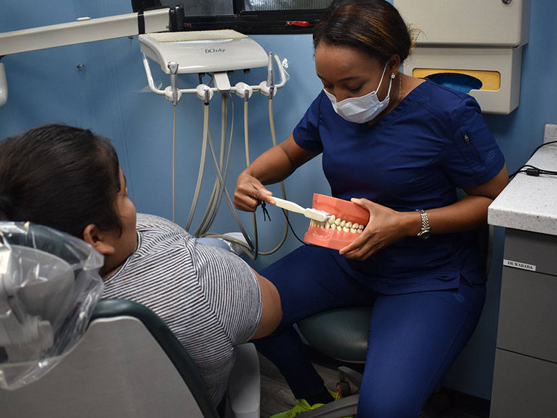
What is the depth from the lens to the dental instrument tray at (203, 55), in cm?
180.4
